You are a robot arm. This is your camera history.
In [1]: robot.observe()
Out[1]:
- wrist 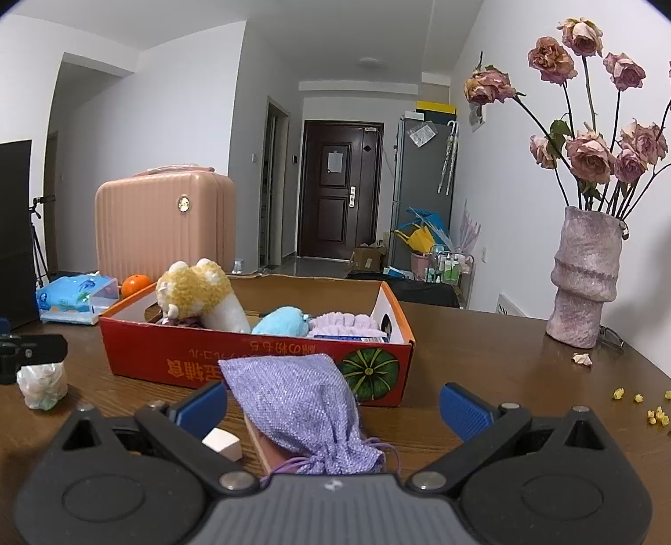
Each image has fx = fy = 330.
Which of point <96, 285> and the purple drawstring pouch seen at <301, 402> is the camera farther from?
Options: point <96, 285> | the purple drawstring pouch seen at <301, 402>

point <96, 285>

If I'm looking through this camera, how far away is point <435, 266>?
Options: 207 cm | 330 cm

207 cm

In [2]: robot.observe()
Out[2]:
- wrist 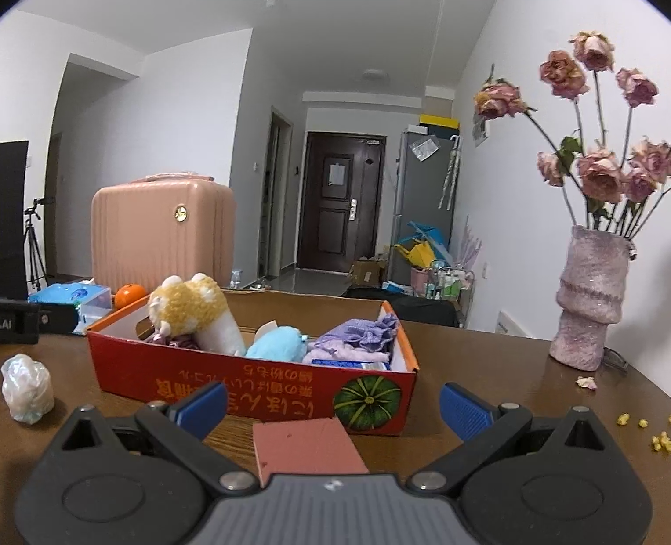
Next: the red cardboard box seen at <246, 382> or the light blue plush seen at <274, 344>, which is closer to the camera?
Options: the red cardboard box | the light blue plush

the red cardboard box

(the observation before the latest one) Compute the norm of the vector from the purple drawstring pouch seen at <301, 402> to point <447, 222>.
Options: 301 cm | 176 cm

301 cm

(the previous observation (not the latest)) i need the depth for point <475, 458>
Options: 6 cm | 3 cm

6 cm

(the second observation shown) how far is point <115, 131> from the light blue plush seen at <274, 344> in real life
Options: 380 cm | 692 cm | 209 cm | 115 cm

380 cm

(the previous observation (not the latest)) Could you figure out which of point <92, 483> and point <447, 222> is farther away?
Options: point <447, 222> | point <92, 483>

point <447, 222>

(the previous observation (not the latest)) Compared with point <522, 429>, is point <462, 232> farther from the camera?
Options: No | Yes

Yes

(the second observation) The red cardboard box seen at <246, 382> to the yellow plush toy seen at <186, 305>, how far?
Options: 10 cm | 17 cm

10 cm

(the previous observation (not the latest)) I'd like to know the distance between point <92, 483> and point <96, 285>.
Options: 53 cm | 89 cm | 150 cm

53 cm

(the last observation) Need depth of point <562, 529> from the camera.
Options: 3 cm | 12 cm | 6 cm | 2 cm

3 cm

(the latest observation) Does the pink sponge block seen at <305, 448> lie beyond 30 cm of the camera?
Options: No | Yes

No

